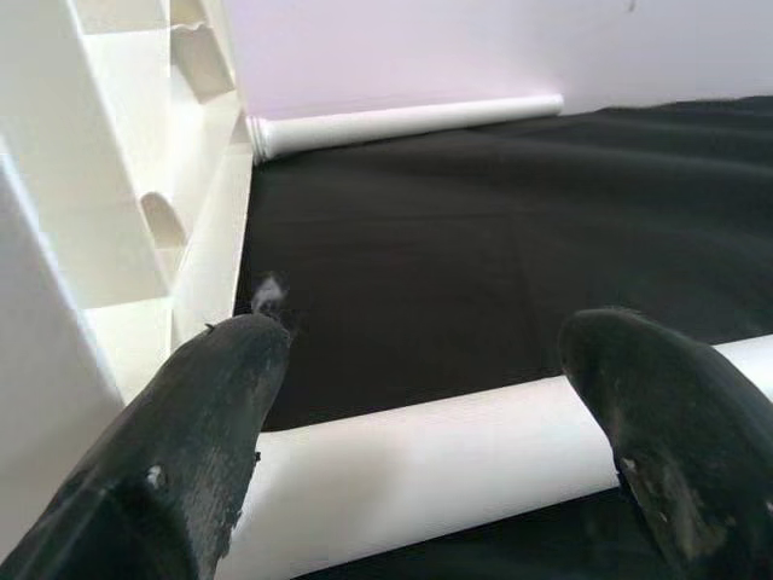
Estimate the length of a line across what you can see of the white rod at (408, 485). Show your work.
True size ≈ 4.0 cm
Endpoints: (394, 409), (419, 540)
Size in pixels = √((419 - 394)² + (540 - 409)²) = 133 px
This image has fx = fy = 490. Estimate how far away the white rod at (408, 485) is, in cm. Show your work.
Depth = focal length × true size / size in pixels = 490 × 4.0 / 133 = 14.7 cm
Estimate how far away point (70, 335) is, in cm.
8.5
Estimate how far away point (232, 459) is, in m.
0.072
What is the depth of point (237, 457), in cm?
7.4
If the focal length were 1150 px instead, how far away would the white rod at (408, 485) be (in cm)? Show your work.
Depth = focal length × true size / size in pixels = 1150 × 4.0 / 133 = 34.6 cm
